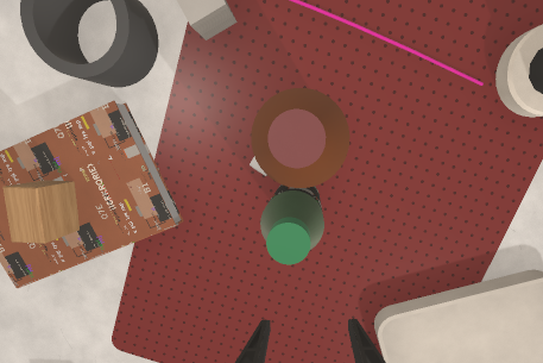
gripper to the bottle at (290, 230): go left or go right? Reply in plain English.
The bottle at (290, 230) lies to the gripper's left.
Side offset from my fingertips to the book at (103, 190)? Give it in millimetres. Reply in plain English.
Measured sideways from the fingers, the position of the book at (103, 190) is 226 mm to the left.
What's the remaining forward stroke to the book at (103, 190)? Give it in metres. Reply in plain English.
Ignoring sideways offset, the book at (103, 190) is ahead of the fingertips along the tool axis by 0.172 m.
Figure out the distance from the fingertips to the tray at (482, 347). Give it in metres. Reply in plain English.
Measured from the fingertips, the tray at (482, 347) is 0.332 m away.
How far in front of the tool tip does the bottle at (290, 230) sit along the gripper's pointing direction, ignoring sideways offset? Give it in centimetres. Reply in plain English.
Along the gripper's pointing direction, the bottle at (290, 230) lies ahead of the fingertips by 5.1 cm.
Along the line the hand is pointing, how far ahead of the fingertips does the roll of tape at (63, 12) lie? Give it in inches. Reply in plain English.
The approach depth from the fingertips to the roll of tape at (63, 12) is about 7.0 in.
